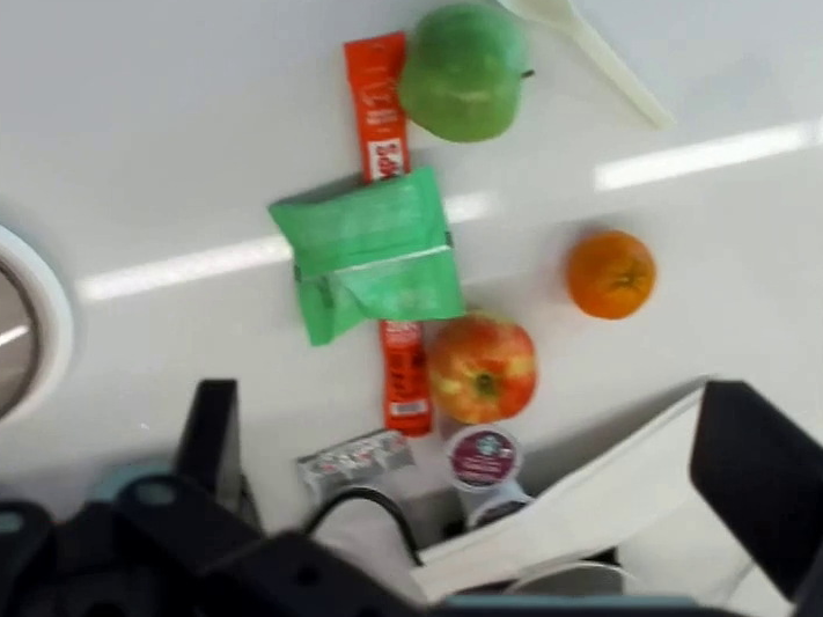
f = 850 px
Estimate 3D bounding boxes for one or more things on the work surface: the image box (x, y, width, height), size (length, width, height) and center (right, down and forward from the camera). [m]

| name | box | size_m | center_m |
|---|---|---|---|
| green apple | [398, 3, 130, 139] | [0.067, 0.058, 0.063] | [0.023, -0.129, 0.466] |
| red apple | [428, 310, 108, 114] | [0.062, 0.058, 0.056] | [0.039, 0.030, 0.533] |
| orange fruit | [566, 230, 90, 89] | [0.050, 0.043, 0.037] | [0.117, -0.022, 0.538] |

